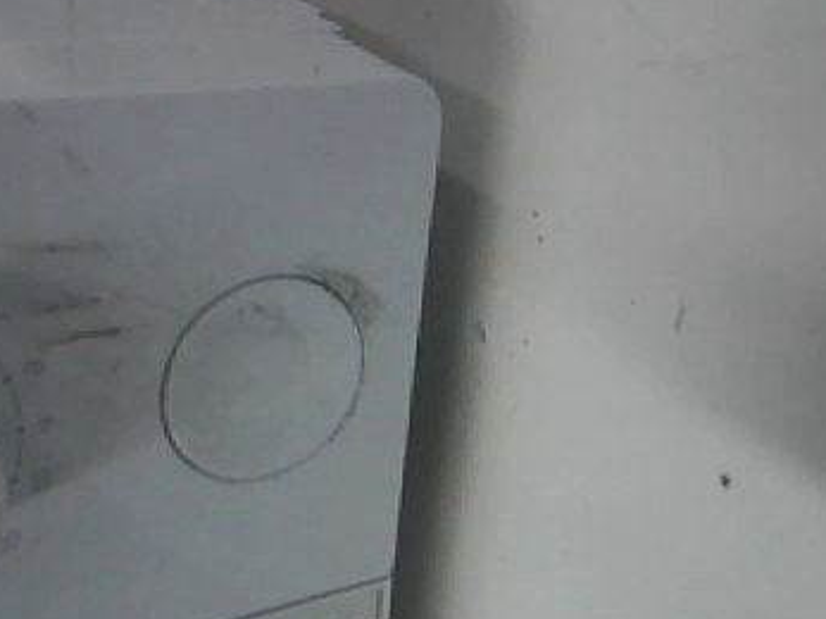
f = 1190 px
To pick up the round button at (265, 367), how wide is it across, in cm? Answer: 3.5 cm
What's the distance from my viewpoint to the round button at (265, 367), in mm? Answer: 187 mm
